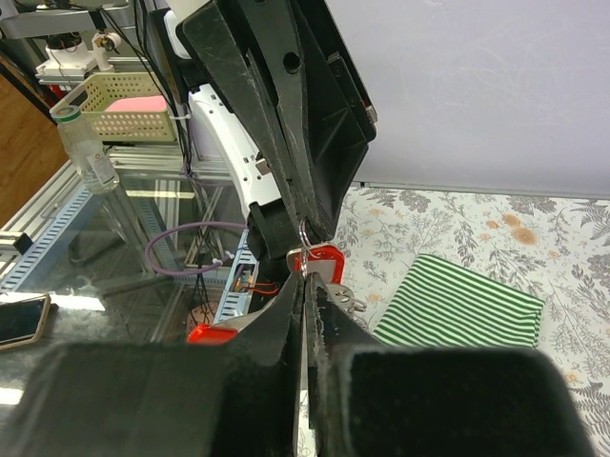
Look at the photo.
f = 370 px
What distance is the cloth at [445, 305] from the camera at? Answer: Close to 537 mm.
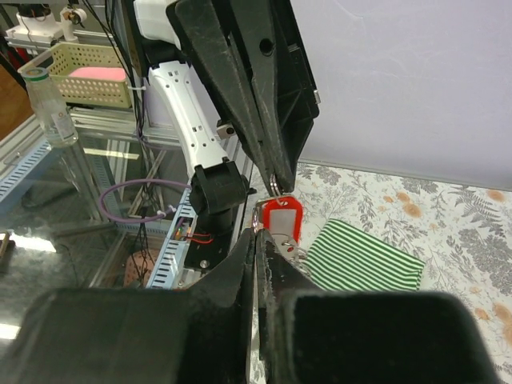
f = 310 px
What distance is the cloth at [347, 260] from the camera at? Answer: Close to 558 mm.
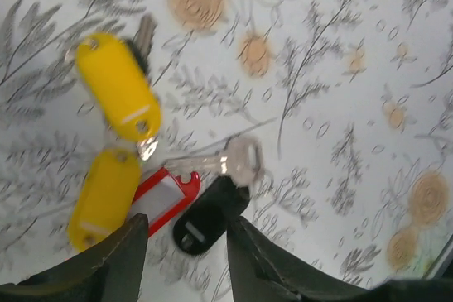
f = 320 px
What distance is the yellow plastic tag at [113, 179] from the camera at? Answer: Close to 140 mm.
